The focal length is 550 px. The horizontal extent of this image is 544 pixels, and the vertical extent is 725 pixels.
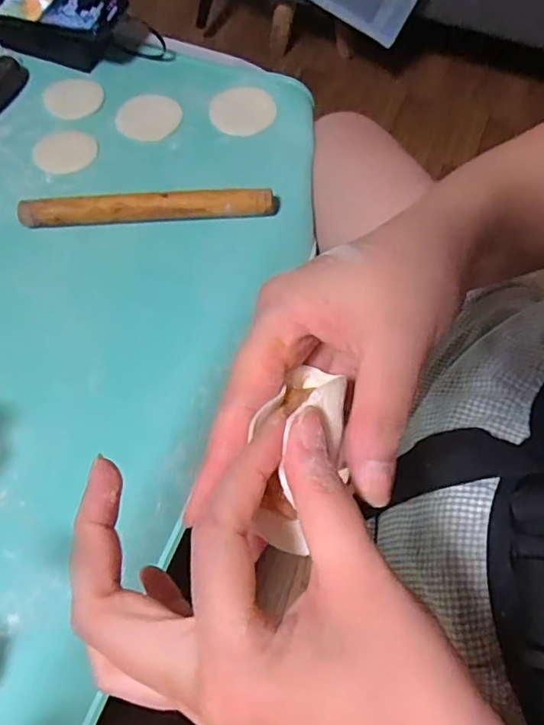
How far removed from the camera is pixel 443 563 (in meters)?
0.28

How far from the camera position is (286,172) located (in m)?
0.58

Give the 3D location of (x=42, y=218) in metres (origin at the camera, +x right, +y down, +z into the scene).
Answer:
(-0.222, -0.139, 0.532)

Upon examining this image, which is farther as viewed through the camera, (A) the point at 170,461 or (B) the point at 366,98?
(B) the point at 366,98

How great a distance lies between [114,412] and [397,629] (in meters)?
0.35

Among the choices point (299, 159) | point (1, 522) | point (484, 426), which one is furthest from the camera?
point (299, 159)

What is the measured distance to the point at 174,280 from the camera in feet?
1.69

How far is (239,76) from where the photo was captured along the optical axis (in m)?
0.63

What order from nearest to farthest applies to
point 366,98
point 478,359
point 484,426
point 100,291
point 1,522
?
point 484,426 < point 478,359 < point 1,522 < point 100,291 < point 366,98

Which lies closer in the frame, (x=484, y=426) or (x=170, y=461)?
(x=484, y=426)

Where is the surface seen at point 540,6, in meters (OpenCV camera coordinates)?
(0.501, -0.665, 1.029)

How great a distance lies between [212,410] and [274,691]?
326mm

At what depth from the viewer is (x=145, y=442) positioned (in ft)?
1.48

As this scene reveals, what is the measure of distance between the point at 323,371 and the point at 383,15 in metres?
1.11

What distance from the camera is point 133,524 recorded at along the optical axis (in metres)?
0.43

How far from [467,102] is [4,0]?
42.42 inches

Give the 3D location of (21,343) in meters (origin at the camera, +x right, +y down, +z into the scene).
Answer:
(-0.224, -0.017, 0.492)

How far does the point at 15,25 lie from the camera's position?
61.6cm

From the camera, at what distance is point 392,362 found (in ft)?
0.62

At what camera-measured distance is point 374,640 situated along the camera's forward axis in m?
0.15

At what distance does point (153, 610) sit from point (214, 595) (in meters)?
0.03

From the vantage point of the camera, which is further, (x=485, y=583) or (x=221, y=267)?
(x=221, y=267)

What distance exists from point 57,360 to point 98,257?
0.11m
